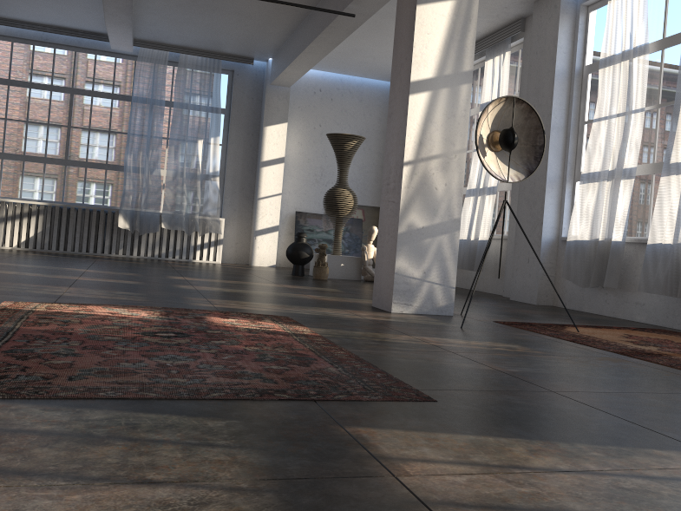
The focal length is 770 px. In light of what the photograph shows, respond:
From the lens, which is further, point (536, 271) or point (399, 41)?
point (536, 271)

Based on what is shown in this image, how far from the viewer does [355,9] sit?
9506 millimetres

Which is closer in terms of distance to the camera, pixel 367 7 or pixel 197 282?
pixel 197 282

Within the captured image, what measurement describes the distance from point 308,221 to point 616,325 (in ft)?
29.8

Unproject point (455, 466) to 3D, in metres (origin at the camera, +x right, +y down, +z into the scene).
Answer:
(0.31, 0.56, 2.02)

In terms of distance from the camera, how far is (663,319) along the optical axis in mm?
7383

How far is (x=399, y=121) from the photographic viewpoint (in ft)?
22.5

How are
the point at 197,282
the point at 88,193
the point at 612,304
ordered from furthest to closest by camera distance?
the point at 88,193, the point at 197,282, the point at 612,304

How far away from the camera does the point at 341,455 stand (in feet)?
6.75

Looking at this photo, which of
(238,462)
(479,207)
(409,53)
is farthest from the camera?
(479,207)

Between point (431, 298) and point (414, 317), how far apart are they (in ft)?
1.68

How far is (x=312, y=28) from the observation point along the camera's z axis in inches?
445

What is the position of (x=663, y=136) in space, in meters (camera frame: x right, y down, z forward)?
(3.36, -1.24, 7.74)

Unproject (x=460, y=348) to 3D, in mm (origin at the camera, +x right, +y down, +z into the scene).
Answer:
(710, 551, 4521)

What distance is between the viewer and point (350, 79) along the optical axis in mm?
15685

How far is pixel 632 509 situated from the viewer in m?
1.74

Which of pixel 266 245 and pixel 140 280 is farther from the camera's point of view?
pixel 266 245

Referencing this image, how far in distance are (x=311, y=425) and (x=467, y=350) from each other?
2.25m

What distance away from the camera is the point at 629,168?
26.2 ft

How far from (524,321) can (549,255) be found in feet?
9.32

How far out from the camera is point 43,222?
552 inches

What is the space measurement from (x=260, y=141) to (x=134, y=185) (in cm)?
246

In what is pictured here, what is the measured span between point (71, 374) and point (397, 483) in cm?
154
